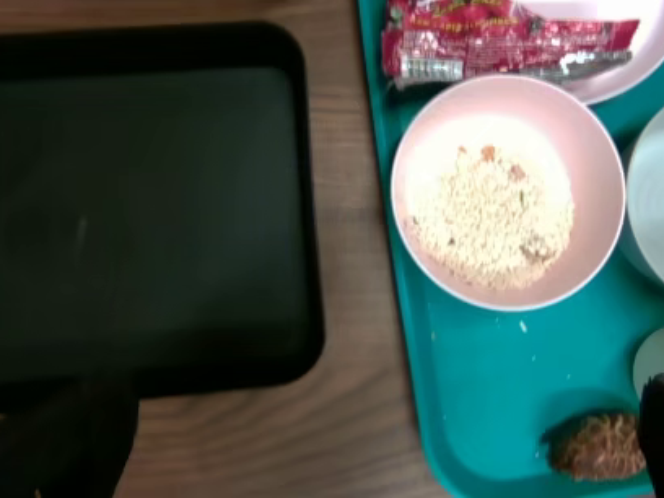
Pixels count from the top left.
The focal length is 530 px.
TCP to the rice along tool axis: 19.2 cm
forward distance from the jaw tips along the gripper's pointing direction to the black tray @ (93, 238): 18.3 cm
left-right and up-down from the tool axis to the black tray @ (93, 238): 16.4 cm left; 7.2 cm down
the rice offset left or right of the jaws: 5.7 cm right
